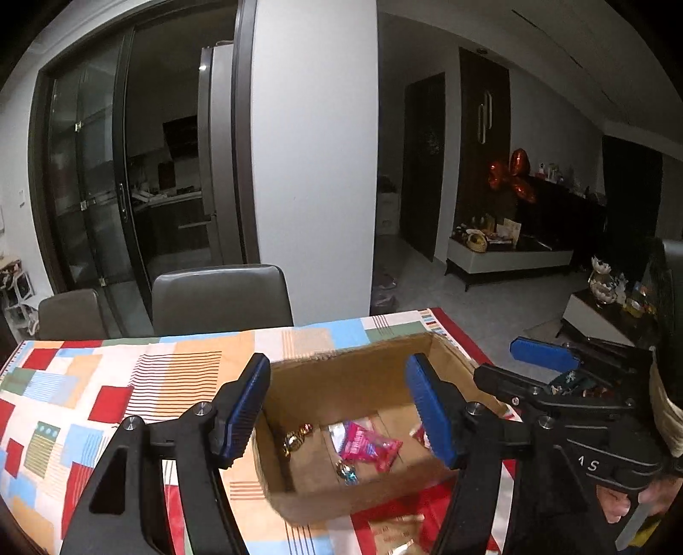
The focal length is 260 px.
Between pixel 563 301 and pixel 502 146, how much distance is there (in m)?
1.702

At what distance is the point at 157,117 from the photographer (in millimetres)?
2172

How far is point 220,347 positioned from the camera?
19.70 inches

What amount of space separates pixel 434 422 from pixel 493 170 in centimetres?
262.9

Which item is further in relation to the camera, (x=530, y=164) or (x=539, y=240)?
(x=539, y=240)

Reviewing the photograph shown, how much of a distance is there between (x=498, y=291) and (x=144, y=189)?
4.399 meters

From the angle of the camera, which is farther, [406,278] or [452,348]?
[406,278]

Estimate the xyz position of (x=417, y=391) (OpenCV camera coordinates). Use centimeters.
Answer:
(3.3, 4.2, 10.1)

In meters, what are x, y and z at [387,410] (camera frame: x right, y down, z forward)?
(0.074, 0.180, 0.363)

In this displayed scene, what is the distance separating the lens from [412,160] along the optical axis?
112.49 inches

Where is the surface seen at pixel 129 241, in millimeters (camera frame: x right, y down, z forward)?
(-1168, -275, 1112)

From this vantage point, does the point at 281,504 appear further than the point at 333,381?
No

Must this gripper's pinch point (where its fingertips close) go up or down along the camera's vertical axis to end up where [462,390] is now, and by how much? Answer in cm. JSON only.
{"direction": "down", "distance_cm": 8.3}

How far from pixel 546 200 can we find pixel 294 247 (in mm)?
2867

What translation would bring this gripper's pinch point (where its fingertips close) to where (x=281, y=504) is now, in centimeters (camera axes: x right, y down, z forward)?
(-4.3, 12.7, 1.6)

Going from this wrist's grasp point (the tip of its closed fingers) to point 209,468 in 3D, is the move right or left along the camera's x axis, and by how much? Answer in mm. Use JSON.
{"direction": "left", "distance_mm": 34}

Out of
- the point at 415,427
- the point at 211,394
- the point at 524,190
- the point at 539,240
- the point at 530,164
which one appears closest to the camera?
the point at 415,427

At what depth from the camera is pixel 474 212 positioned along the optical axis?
7.303ft

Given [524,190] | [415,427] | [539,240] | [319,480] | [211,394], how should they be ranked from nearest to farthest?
[319,480], [415,427], [211,394], [524,190], [539,240]

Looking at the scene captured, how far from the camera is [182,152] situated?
2.689m

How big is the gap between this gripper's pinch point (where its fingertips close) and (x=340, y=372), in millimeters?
174

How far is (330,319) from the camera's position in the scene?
1.549 m

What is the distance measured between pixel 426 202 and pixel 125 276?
2.881m

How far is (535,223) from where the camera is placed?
2293 millimetres

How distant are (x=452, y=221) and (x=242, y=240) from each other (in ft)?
6.378

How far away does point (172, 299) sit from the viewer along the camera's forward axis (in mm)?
565

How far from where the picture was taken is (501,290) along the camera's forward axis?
2202 mm
